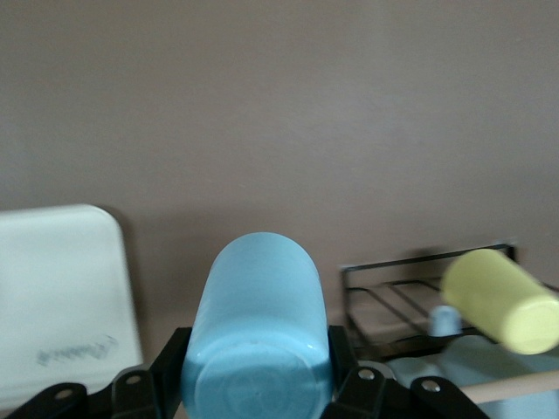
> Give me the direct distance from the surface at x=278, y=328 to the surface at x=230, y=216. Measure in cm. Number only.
29.1
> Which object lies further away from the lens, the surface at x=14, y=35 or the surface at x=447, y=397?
surface at x=14, y=35
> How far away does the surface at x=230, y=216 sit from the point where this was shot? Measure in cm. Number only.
40.0
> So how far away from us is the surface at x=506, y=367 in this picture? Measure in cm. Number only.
31.4
